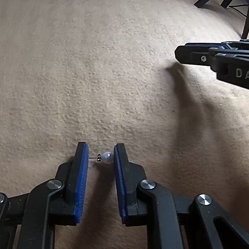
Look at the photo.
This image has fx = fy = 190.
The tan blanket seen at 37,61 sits 147 millimetres from the camera.
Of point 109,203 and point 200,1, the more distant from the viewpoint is point 200,1.
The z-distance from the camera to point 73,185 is 77 millimetres.
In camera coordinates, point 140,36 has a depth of 197 millimetres.
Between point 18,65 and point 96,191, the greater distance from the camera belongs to point 18,65.
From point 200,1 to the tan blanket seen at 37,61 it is 334 millimetres.
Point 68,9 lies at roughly 188 millimetres from the camera.
